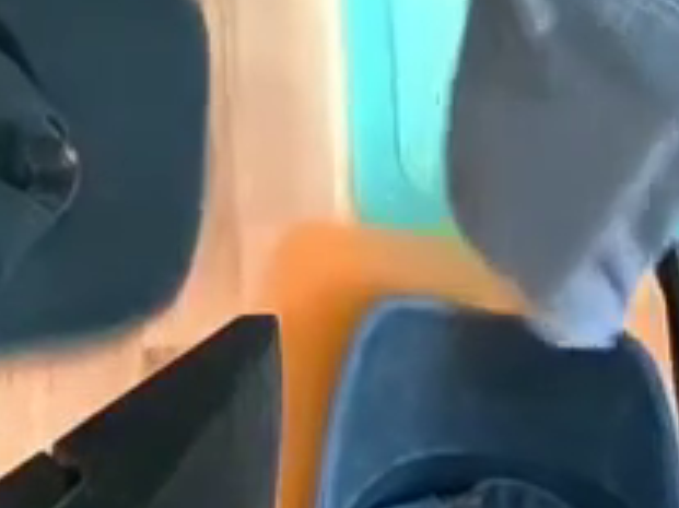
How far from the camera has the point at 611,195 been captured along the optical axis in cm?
31.8

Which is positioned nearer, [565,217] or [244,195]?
[565,217]

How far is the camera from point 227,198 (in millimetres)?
499

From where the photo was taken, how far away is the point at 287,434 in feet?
1.519

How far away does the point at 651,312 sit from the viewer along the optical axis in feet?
1.767

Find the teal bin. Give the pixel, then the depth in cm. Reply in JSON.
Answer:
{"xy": [382, 70], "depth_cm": 54.9}

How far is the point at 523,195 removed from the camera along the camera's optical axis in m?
0.344

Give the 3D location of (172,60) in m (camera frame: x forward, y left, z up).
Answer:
(0.444, 0.069, 0.081)

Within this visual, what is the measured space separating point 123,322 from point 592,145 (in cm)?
22.3

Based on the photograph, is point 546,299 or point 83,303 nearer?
point 546,299

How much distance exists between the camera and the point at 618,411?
1.502ft

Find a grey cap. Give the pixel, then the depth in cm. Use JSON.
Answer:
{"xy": [601, 122], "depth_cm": 31.8}

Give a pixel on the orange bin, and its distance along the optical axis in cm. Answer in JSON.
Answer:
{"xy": [293, 283], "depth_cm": 49.5}

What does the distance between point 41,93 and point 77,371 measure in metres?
0.115

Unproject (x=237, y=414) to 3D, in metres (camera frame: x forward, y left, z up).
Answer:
(0.087, 0.008, -0.013)

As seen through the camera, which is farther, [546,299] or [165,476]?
[546,299]

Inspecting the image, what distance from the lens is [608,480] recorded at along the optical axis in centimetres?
45.1

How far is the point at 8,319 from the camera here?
42.9cm

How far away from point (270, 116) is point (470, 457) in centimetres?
18.9

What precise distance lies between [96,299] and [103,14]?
4.61 inches
